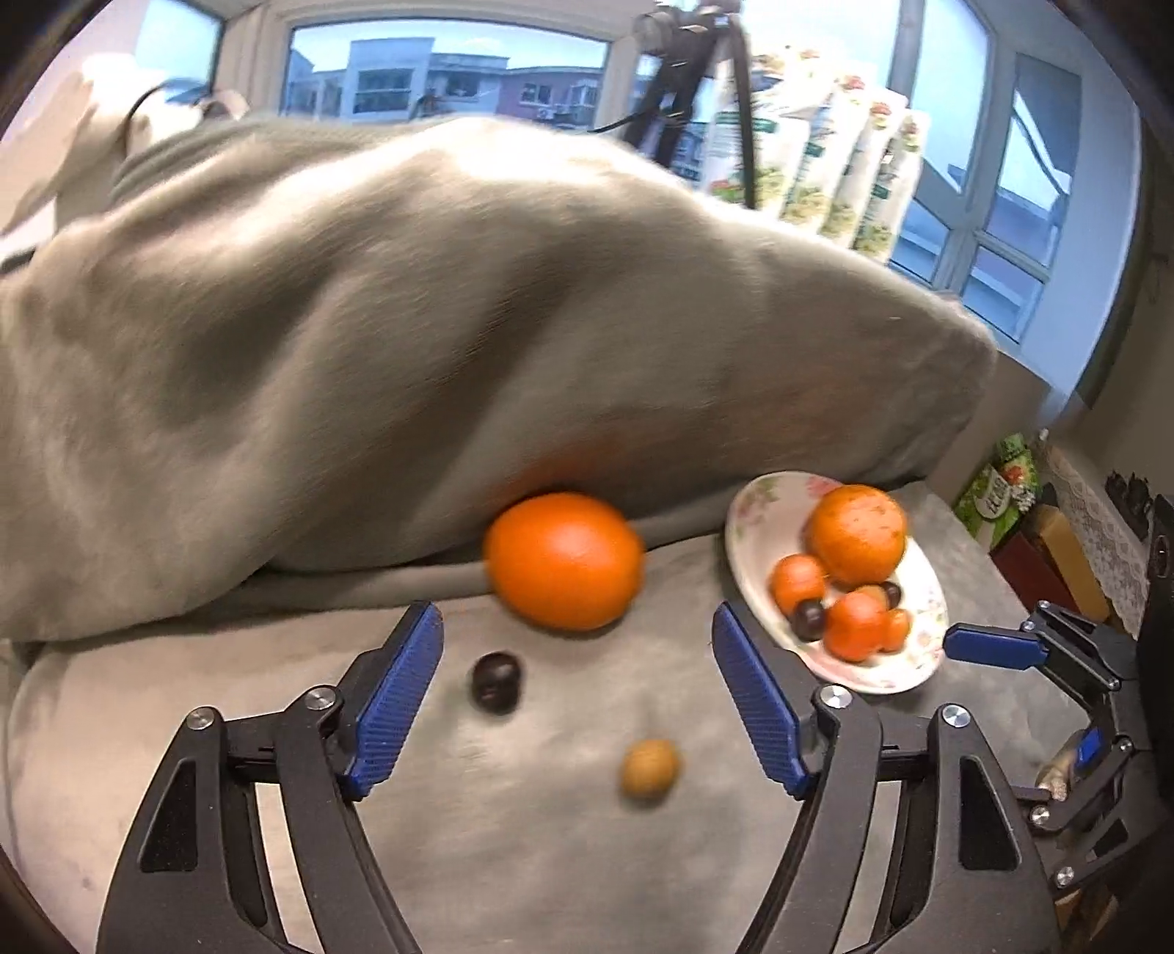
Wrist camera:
If a slot were just wide enough for the dark round fruit at (495, 680) to pass through, could the orange at (564, 558) pass through it too? no
To photograph it on a seamless paper sweep, which of the dark round fruit at (495, 680) or the orange at (564, 558) would need the longer sheet? the orange
